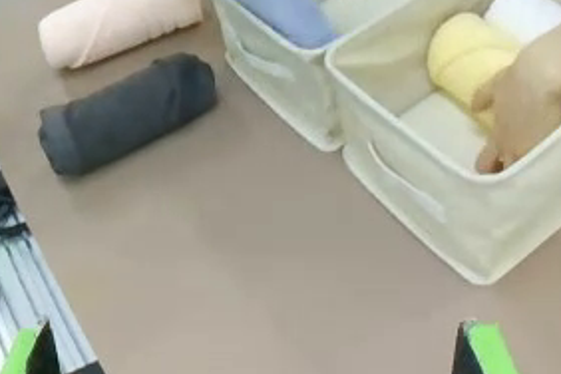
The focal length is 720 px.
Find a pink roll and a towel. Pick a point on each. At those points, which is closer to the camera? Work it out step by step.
Pink roll: at (88, 30), depth ≈ 90.9 cm
Towel: at (88, 134), depth ≈ 78.0 cm
Compare the depths: 78.0 < 90.9
Answer: towel
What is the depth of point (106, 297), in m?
0.710
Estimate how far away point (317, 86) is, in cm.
68.8
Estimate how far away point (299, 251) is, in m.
0.692
